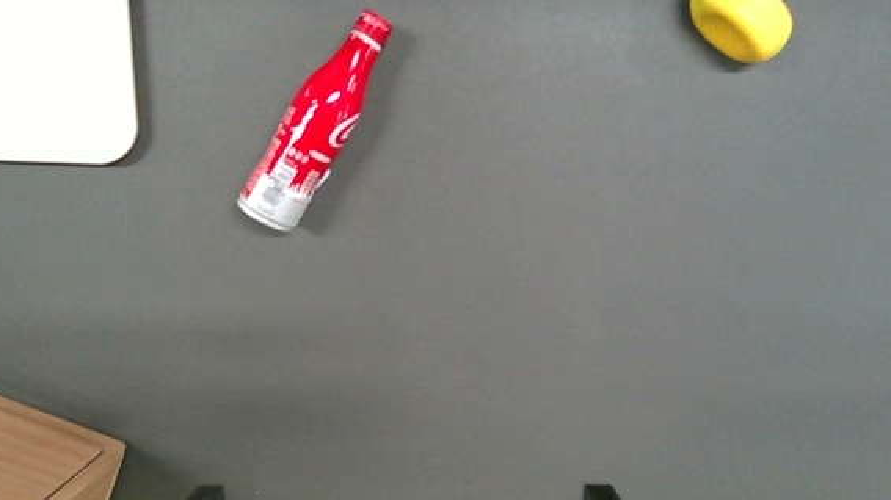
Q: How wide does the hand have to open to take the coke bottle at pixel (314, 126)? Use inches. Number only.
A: 2.1
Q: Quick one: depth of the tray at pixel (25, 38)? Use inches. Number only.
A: 19.6
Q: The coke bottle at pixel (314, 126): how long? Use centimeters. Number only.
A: 18.9
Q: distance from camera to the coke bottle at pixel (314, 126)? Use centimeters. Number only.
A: 47.5
